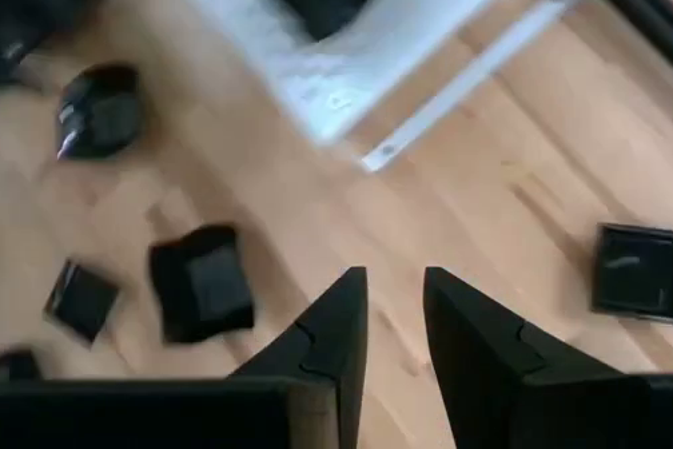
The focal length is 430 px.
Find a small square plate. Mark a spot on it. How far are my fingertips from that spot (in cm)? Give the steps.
Where the fingertips would meet: pixel (401, 282), depth ≈ 10.9 cm
Small square plate: pixel (646, 274), depth ≈ 29.0 cm
Forward = object depth - fingertip depth = 29.0 - 10.9 = 18.1 cm
Right of the fingertips ≈ 18.4 cm
Down from the fingertips ≈ 2.6 cm
Straight-line distance = sqrt(forward^2 + right^2 + down^2) = sqrt(18.1^2 + 18.4^2 + 2.6^2) = 25.9 cm
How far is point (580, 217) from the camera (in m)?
0.313
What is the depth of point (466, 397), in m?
0.076
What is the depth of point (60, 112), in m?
0.422
